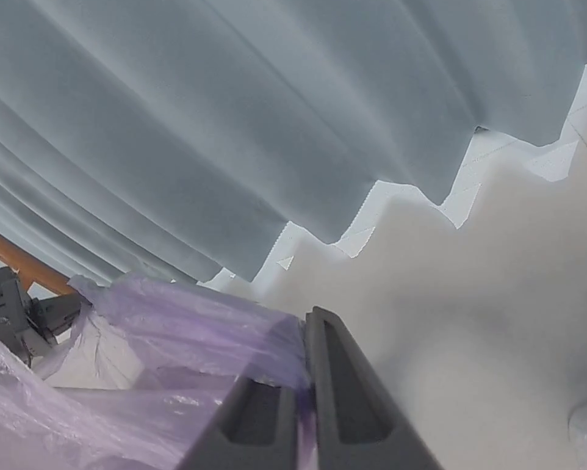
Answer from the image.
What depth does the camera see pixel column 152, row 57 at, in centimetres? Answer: roughly 31.7cm
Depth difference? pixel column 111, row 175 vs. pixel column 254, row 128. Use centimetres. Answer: roughly 7.4cm
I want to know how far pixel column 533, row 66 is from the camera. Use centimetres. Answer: roughly 22.5cm
